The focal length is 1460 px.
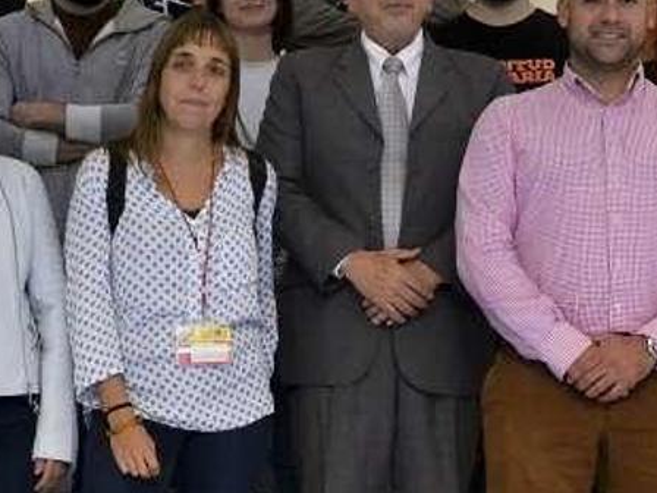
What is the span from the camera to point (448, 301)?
9.82 feet

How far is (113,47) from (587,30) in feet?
3.89

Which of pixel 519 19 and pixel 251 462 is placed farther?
pixel 519 19

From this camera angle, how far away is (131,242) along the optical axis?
9.37 ft

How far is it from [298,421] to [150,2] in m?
1.52

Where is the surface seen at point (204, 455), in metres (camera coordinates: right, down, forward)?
(-0.24, 0.41, 2.83)

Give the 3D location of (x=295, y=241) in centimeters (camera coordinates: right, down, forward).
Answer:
(-7, -1, 295)

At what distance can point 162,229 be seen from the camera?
2.86 m

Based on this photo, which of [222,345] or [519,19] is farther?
[519,19]

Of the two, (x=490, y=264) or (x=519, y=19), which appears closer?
(x=490, y=264)

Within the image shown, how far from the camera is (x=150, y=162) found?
2933 mm

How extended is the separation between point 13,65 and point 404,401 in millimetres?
1325

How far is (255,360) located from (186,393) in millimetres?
167

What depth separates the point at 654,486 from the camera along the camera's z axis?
281cm

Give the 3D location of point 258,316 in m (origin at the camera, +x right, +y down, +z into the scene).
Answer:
(-0.14, 0.14, 2.90)

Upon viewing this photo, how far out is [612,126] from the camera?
9.68 feet

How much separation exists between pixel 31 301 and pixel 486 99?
1065 mm

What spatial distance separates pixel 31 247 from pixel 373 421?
2.49ft

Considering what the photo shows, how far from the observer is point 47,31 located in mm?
3563

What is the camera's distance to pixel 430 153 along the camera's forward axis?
307 centimetres

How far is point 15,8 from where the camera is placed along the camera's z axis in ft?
13.0
